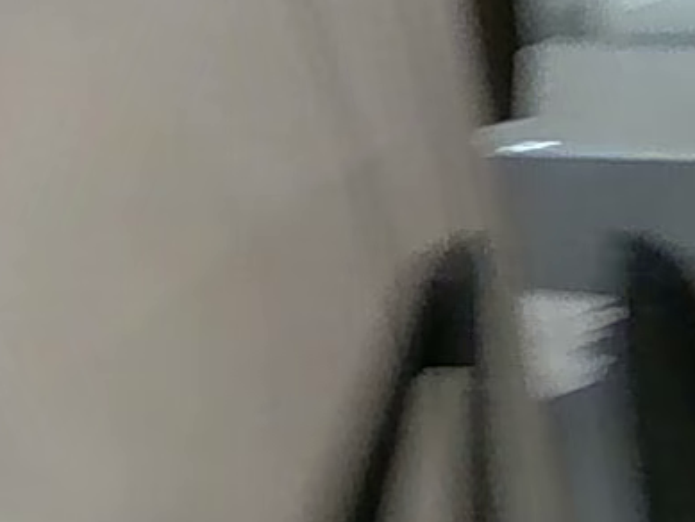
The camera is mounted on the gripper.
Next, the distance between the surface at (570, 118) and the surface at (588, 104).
0.9cm
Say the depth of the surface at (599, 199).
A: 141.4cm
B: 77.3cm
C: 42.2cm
C: 42.2cm
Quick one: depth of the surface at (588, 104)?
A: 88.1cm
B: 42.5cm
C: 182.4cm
B: 42.5cm
